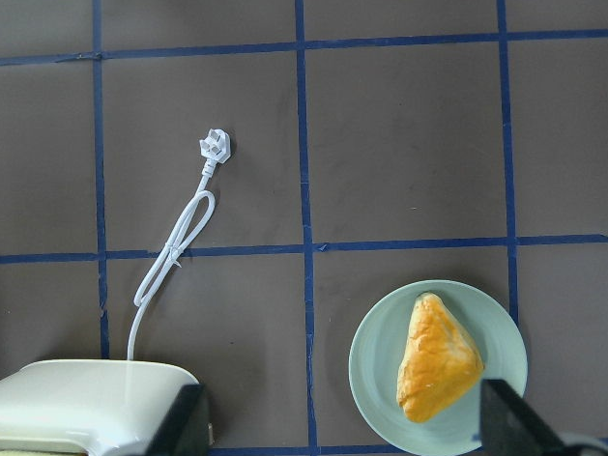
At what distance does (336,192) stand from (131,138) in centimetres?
25.2

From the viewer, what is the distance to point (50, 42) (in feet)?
1.773

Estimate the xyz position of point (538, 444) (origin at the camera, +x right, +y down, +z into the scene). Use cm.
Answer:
(5.8, 5.3, 11.0)

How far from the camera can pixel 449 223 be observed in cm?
52.4

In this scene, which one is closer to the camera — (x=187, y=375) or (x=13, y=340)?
(x=187, y=375)

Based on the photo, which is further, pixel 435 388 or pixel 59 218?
pixel 59 218

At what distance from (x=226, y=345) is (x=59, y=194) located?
269 millimetres

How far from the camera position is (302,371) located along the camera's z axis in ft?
1.737

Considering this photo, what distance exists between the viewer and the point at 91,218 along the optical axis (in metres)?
0.539

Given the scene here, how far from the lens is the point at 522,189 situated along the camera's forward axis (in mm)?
521

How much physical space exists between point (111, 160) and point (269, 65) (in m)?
0.219

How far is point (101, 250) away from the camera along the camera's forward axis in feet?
1.767

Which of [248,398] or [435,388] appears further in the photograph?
[248,398]

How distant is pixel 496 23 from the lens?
1.714 ft

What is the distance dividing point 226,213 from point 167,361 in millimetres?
190

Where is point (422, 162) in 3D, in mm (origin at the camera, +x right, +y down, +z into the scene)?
(139, -76, 525)

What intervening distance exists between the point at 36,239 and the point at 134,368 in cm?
20.1

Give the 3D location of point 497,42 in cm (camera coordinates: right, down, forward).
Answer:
(22.5, -21.6, 52.2)

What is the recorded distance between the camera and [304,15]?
530 millimetres

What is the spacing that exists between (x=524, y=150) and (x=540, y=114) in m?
0.046

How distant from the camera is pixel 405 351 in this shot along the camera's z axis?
1.653 ft
